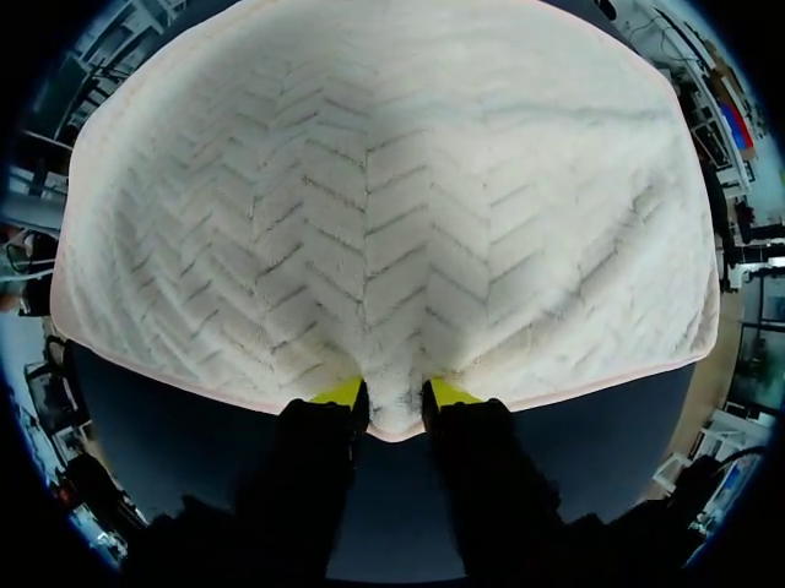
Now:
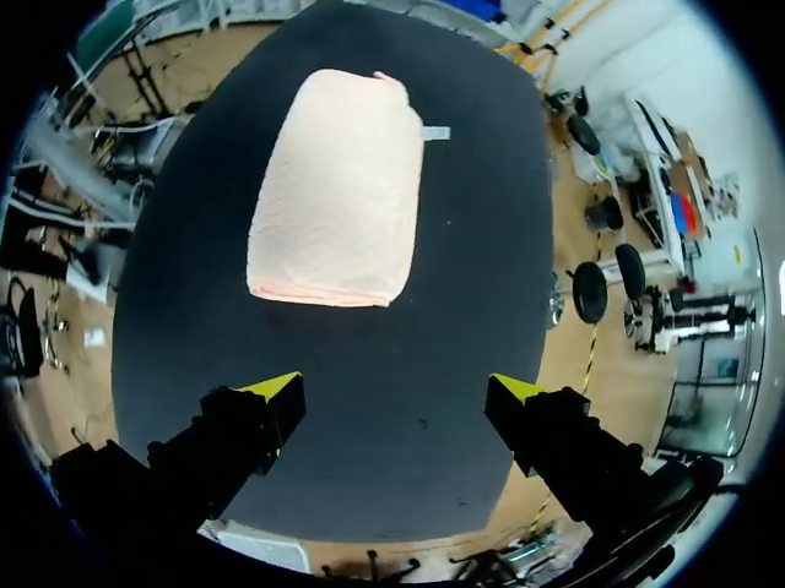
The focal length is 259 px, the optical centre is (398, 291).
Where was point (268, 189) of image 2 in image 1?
[149, 112]
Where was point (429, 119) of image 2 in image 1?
out of view
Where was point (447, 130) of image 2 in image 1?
out of view
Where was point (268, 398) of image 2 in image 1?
on the gripper
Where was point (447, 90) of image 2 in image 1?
out of view
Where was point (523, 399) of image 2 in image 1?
on the gripper
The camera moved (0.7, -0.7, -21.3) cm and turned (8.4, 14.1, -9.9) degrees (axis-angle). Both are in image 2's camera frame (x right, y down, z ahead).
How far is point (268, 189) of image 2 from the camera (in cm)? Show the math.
In image 1: (149, 112)
Lens distortion: too large to triangulate
Estimated depth ≈ 26.2 cm
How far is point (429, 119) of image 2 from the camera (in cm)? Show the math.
In image 1: out of view, so can't triangulate
Estimated depth ≈ 36.6 cm
